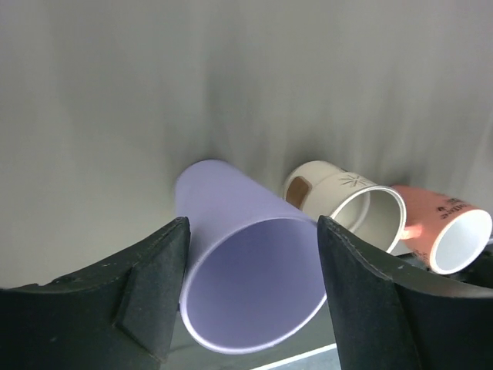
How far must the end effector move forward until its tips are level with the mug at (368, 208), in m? 0.082 m
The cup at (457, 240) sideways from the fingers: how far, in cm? 20.8 cm to the right
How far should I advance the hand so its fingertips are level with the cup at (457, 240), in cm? 7.1 cm
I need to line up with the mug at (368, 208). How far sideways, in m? 0.107 m to the right
